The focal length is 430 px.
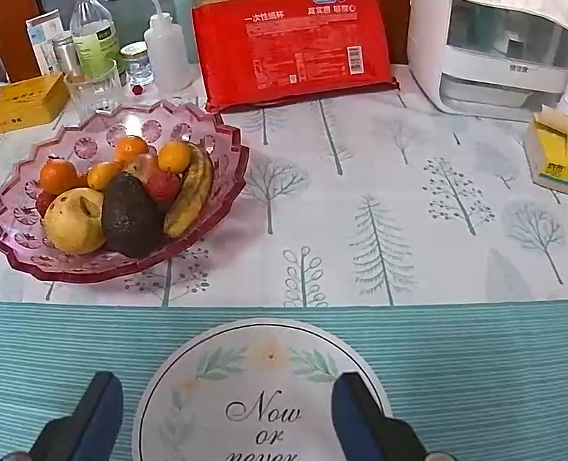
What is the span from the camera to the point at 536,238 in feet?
1.430

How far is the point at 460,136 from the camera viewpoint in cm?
56.2

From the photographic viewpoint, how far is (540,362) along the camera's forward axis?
333mm

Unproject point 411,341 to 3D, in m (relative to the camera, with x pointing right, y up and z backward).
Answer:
(0.114, -0.095, -0.352)

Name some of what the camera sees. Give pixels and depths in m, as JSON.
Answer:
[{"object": "tablecloth", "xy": [364, 222], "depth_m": 0.446}]

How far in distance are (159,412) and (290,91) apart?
451mm

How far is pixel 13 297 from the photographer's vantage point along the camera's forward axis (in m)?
0.376

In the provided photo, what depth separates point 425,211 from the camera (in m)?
0.459

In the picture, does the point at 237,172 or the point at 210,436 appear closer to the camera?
the point at 210,436

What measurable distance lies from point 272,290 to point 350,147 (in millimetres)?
240

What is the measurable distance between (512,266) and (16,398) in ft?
1.669

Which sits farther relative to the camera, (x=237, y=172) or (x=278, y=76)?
(x=278, y=76)

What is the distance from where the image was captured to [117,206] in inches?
14.43

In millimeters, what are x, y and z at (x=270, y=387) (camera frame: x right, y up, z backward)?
(-9, -125, -324)

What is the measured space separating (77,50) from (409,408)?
689 mm

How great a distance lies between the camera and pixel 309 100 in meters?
0.617

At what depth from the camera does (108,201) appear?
0.371 m

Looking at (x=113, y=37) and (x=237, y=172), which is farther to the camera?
(x=113, y=37)
